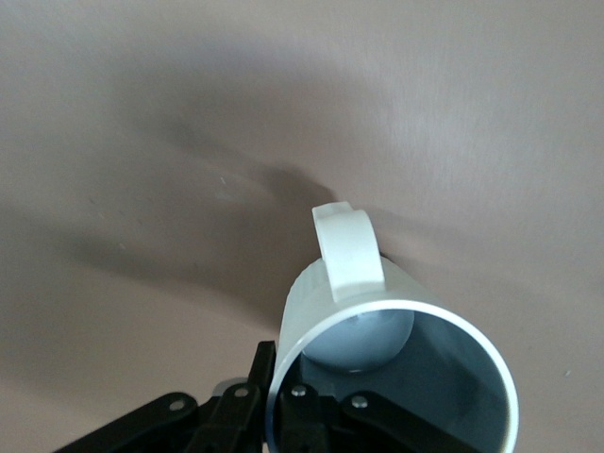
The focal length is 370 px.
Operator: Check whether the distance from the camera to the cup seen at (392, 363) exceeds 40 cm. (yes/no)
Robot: no
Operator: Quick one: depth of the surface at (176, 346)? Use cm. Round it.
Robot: about 23 cm
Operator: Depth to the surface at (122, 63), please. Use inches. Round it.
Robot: about 7 in
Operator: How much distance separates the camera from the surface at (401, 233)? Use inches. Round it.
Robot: about 8 in
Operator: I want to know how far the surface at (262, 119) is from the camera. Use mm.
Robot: about 189 mm
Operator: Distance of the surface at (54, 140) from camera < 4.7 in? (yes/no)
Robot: no
